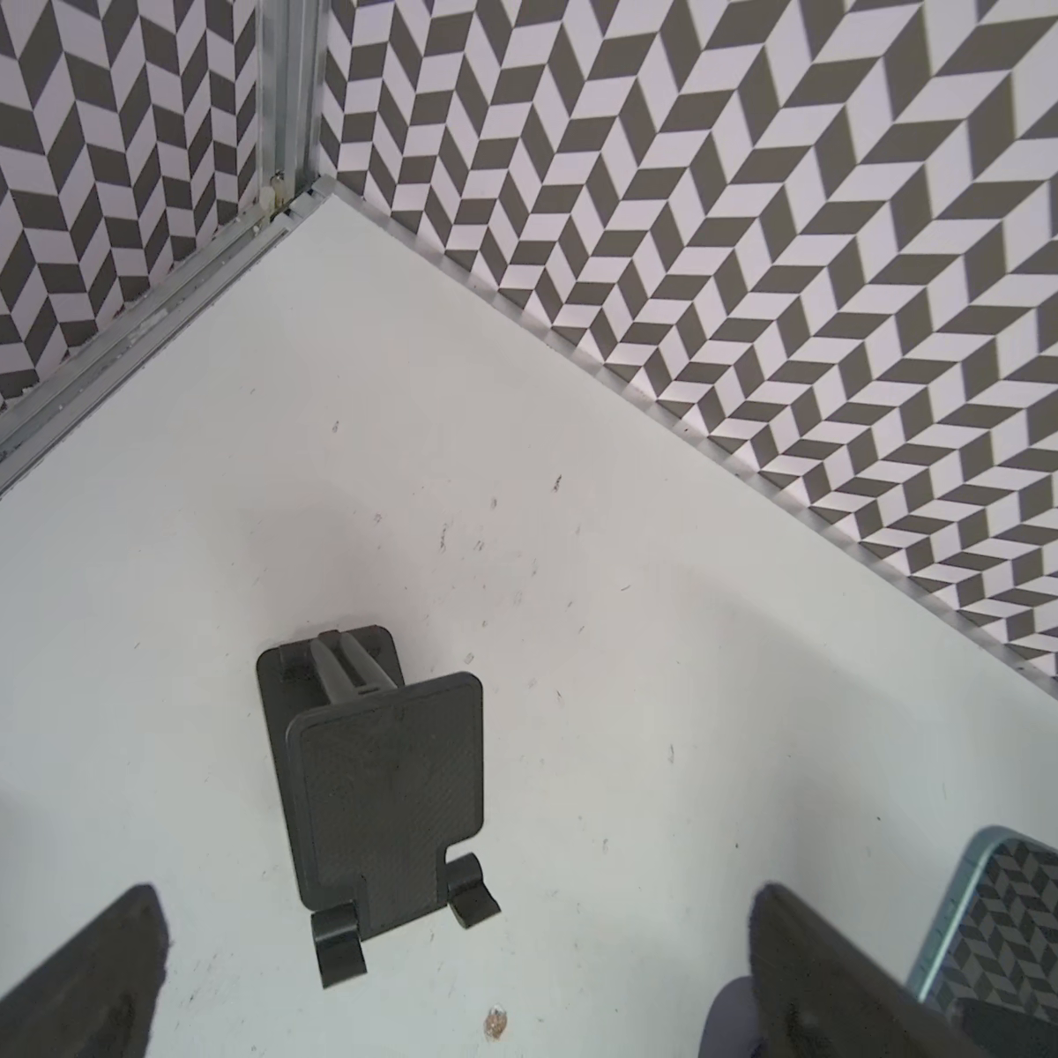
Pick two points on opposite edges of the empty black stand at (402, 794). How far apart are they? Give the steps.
Real span ~ 7.4 cm
Endpoints: (284, 817), (483, 779)
Span in pixels = sqrt((483 - 284)**2 + (817 - 779)**2) = 203 px
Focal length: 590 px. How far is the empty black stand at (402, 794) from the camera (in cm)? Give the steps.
Depth = focal length * real span / span in pixels = 590 * 7.4 / 203 = 21.5 cm
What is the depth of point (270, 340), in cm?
38.8
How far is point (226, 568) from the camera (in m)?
0.317
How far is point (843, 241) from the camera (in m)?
0.345
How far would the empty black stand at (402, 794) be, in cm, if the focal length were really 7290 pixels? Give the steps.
Depth = focal length * real span / span in pixels = 7290 * 7.4 / 203 = 265.7 cm
